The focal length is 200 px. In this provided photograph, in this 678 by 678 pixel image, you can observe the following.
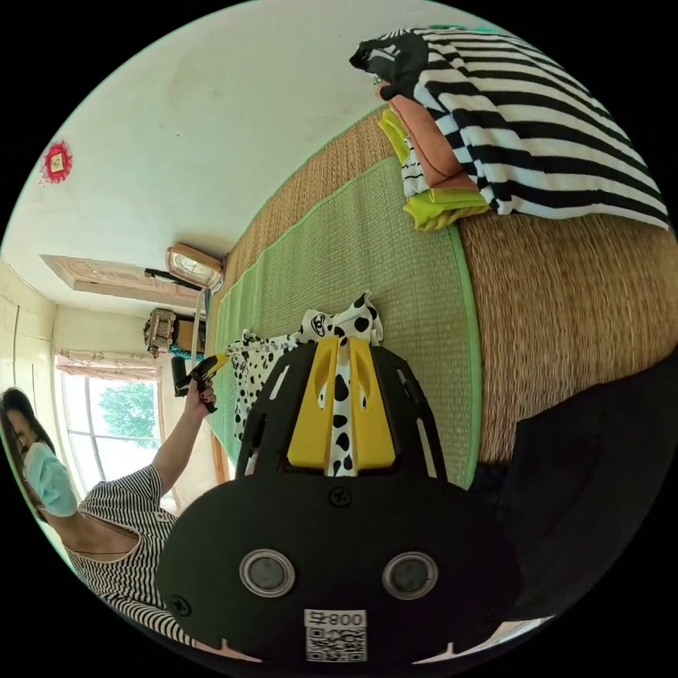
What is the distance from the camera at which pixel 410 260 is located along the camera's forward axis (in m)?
0.199

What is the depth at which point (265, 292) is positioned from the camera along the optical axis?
46.4 centimetres

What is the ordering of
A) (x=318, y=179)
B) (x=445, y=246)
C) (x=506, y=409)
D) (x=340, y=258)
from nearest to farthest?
1. (x=506, y=409)
2. (x=445, y=246)
3. (x=340, y=258)
4. (x=318, y=179)

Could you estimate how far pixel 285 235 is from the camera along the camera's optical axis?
0.423 metres

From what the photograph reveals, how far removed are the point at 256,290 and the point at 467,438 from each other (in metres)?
0.554

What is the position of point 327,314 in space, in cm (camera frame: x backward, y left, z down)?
(-27.3, 1.4, -4.2)

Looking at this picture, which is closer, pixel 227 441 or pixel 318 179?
pixel 318 179

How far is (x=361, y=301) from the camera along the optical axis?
218 millimetres

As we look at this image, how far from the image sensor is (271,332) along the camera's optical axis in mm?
417

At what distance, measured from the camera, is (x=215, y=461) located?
242.4cm

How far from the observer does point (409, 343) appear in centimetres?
19.6

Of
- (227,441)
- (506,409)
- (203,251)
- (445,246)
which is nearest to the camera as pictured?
(506,409)

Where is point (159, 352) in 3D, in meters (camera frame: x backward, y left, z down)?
(-2.061, 2.446, 0.106)

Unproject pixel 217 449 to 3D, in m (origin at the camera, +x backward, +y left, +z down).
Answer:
(-2.459, 1.843, 1.595)

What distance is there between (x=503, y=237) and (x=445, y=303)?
91mm

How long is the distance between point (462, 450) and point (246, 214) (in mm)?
879

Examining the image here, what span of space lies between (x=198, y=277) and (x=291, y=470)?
1.271m

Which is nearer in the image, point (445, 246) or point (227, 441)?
point (445, 246)

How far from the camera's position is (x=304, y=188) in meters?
0.393

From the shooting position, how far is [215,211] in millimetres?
564

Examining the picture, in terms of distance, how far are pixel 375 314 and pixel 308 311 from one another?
11.5cm

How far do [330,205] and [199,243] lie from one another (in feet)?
2.600

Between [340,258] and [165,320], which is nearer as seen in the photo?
[340,258]
